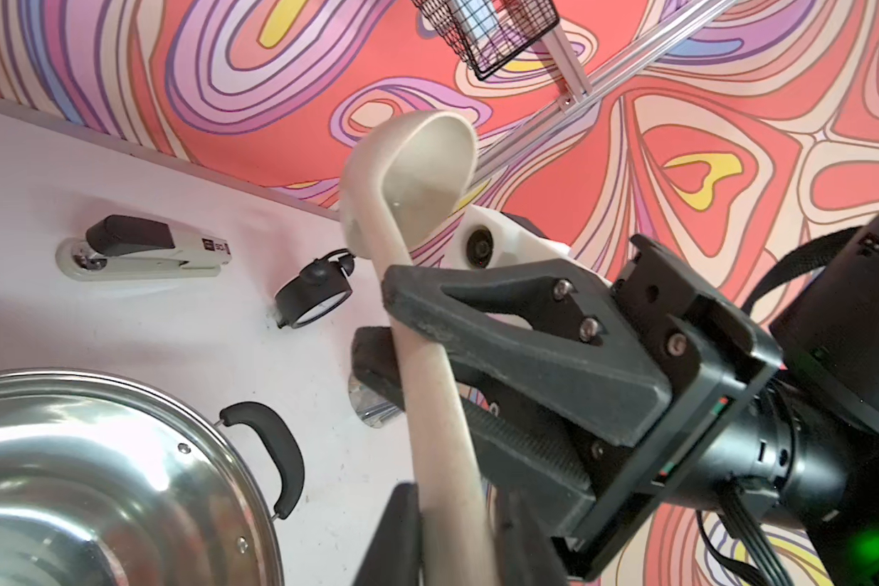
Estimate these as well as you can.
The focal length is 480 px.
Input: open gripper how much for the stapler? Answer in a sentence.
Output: The width across the stapler works out to 58 millimetres.
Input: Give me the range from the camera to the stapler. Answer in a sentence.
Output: The depth of the stapler is 436 millimetres.
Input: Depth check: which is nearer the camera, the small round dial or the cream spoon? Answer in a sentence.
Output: Of the small round dial and the cream spoon, the camera is closer to the cream spoon.
